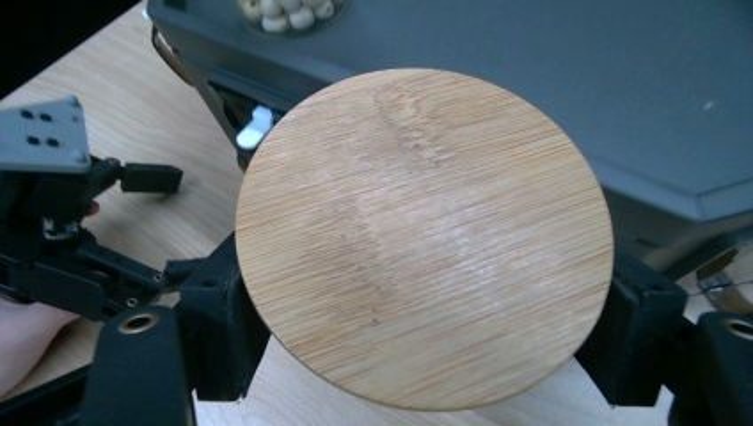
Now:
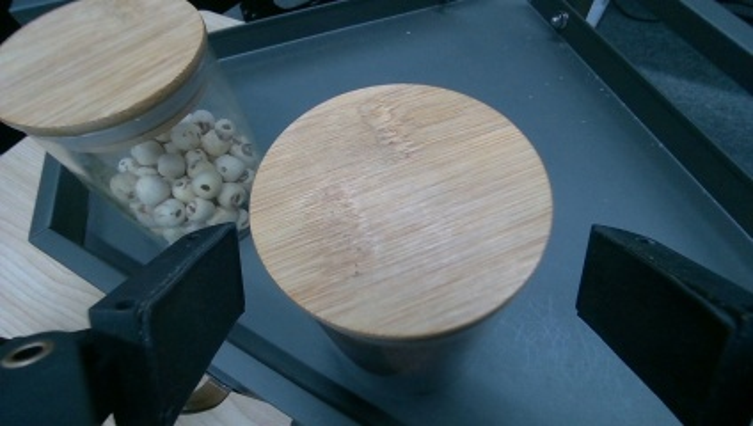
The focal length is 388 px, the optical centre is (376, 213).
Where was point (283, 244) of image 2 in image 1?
moved
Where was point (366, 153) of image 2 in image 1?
moved
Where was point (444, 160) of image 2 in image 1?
moved
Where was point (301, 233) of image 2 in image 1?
moved
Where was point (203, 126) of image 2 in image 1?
out of view
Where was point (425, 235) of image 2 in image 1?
moved
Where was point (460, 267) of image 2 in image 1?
moved
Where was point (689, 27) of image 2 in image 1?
out of view
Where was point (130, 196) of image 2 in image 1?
out of view
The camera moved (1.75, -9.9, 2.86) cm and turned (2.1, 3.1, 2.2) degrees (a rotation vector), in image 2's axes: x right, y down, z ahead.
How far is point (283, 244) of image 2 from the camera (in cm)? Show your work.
Same point in image 1: it moved, so can't triangulate
Depth ~ 8.3 cm
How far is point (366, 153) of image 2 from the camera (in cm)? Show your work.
Same point in image 1: it moved, so can't triangulate
Depth ~ 9.5 cm
